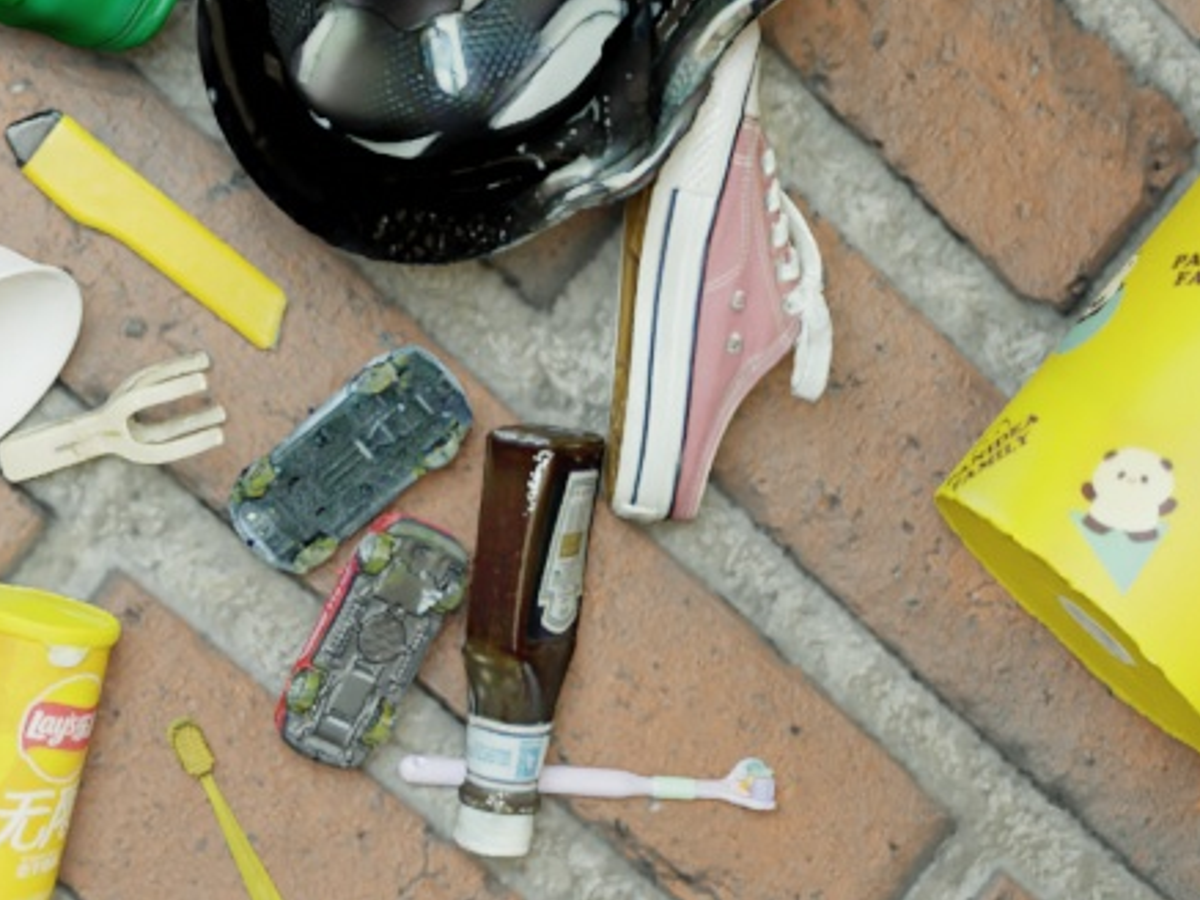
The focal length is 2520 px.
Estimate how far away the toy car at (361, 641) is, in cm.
114.3
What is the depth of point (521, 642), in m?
1.13
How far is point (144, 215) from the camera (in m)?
1.09
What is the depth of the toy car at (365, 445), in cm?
113.3
